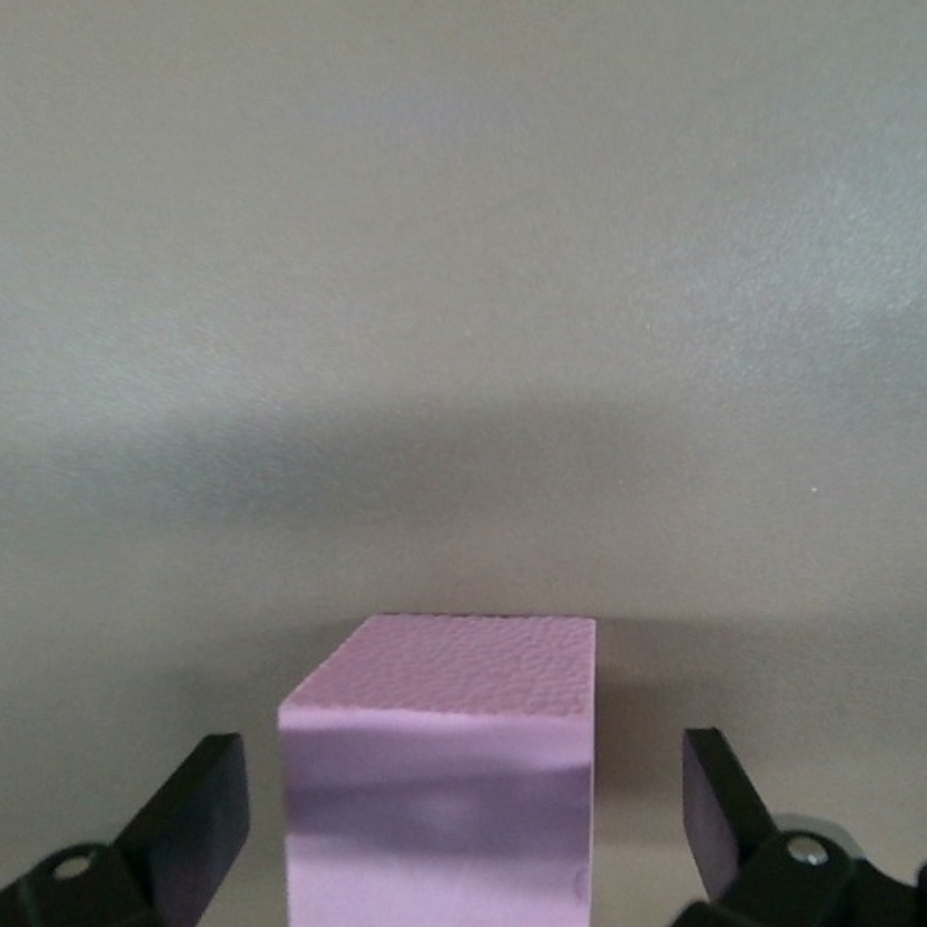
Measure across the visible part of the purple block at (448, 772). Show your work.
Actual size ≈ 5.5 cm
Endpoints: (286, 772), (592, 772)
Apparent size = 592 - 286 = 306 px
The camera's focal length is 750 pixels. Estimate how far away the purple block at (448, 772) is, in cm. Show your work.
Distance from the camera = focal length * actual size / apparent size = 750 * 5.5 / 306 = 13.5 cm
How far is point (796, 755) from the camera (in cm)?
19.0
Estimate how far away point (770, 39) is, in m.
0.17
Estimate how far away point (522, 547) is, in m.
0.19
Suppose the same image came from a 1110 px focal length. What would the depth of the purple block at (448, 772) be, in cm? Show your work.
Distance from the camera = focal length * actual size / apparent size = 1110 * 5.5 / 306 = 20.0 cm
